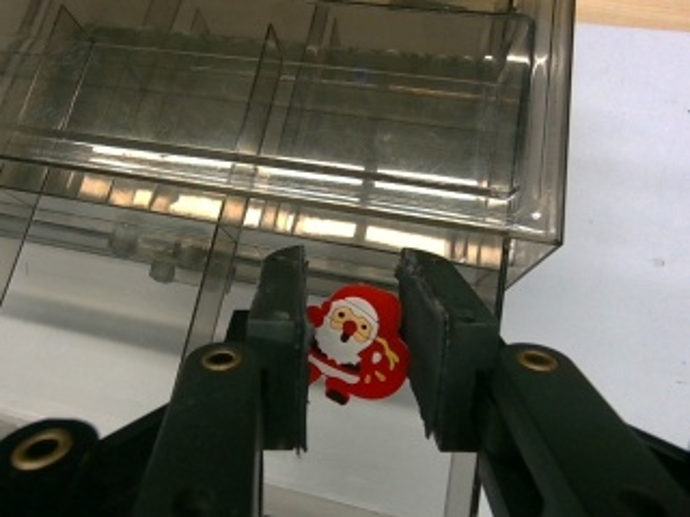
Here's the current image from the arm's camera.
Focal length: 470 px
Query: Camera distance of the spot at pixel column 309, row 169 in inches? Round it.
Result: 4
Query: Is the spot at pixel column 421, row 203 or is the spot at pixel column 277, row 464 the farther one from the camera?
Result: spot at pixel column 277, row 464
Query: Work out how far the spot at pixel column 387, row 459 is from the spot at pixel column 309, row 169. (in inches) Round it.
Result: 5
Query: Give an estimate of the distance between the spot at pixel column 277, row 464 and the spot at pixel column 421, row 203. (in inches) Round it.
Result: 5
